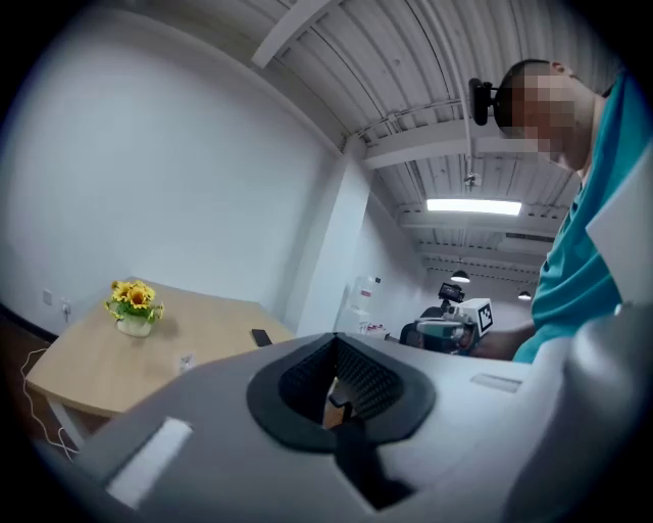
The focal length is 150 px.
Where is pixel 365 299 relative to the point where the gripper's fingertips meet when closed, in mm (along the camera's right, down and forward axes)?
(482, 443, 1758)

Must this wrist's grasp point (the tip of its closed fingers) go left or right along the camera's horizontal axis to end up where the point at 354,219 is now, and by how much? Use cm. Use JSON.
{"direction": "right", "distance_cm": 30.7}

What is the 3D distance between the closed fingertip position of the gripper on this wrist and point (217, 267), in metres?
1.210

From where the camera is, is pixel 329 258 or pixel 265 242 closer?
pixel 265 242

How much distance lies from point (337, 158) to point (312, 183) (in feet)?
1.713

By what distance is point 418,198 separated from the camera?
2.456 meters

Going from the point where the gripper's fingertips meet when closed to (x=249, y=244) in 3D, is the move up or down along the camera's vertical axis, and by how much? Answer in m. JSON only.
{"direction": "up", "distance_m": 0.178}

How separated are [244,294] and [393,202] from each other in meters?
2.856

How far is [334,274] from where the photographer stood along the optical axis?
1.559m

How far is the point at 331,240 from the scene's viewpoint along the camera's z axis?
1475 millimetres

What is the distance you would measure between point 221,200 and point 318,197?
95.0 centimetres

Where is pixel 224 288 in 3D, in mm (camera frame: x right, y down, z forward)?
(-780, 219, 1056)

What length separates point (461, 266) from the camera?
3.932 metres

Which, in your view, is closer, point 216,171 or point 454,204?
point 216,171

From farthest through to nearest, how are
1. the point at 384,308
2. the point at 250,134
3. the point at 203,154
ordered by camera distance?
the point at 384,308 → the point at 250,134 → the point at 203,154

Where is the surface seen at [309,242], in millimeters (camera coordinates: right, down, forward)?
(-167, -174, 1518)

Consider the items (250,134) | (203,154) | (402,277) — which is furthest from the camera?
(402,277)

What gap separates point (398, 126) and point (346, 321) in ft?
7.866

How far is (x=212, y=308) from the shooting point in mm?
768

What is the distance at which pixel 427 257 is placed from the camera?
4.580 meters

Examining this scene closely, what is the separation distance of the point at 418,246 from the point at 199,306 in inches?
197.77

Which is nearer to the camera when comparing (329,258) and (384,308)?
(329,258)

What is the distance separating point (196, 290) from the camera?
2.978 feet

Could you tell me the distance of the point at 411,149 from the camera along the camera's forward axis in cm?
130.4

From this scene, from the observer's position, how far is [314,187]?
1.533m

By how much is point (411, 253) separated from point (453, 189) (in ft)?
7.578

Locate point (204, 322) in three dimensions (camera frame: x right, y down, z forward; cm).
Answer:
(-58.0, 29.6, 59.5)
